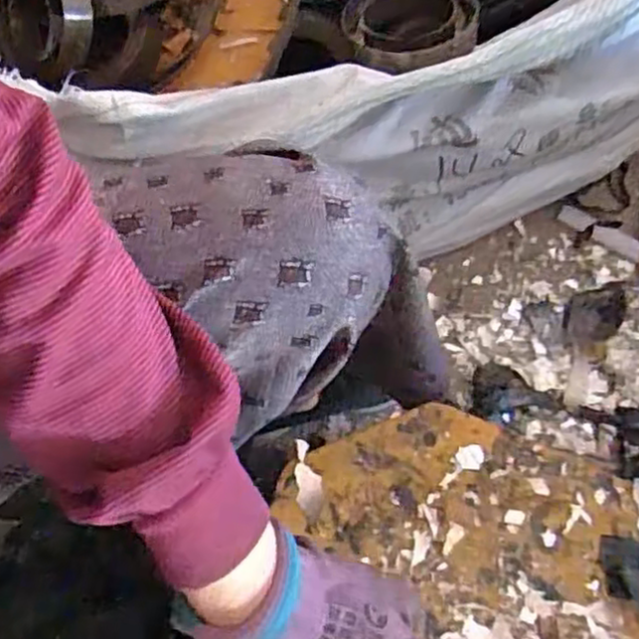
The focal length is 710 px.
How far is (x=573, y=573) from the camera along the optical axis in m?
0.515

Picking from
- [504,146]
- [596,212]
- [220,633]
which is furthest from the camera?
[596,212]

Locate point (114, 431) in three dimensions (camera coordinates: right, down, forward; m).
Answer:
(-0.085, 0.046, 0.290)

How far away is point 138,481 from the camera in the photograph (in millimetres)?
296

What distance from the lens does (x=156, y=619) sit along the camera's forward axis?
66.8 centimetres

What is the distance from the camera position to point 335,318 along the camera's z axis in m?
0.354

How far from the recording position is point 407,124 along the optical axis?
665 mm

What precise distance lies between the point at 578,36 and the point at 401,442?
389mm

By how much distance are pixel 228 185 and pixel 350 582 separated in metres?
0.202

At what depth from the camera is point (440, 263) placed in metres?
0.913

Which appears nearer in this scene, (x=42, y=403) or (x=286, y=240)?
(x=42, y=403)

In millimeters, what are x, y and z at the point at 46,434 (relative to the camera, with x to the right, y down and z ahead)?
(-114, 48, 292)

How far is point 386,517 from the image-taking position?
51.3 cm

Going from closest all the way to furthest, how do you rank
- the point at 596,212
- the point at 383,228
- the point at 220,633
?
1. the point at 220,633
2. the point at 383,228
3. the point at 596,212

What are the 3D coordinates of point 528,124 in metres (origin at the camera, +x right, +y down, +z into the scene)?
(0.202, -0.193, 0.707)

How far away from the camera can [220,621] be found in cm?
32.6

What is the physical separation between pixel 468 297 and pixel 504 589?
45.2cm

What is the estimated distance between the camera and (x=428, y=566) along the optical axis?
1.649 feet

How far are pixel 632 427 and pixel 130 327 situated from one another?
70.8cm

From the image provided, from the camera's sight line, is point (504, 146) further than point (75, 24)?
Yes

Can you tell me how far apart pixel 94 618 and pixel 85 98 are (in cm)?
46.8

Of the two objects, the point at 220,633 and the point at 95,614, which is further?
the point at 95,614

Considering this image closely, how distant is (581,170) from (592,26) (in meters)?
0.271
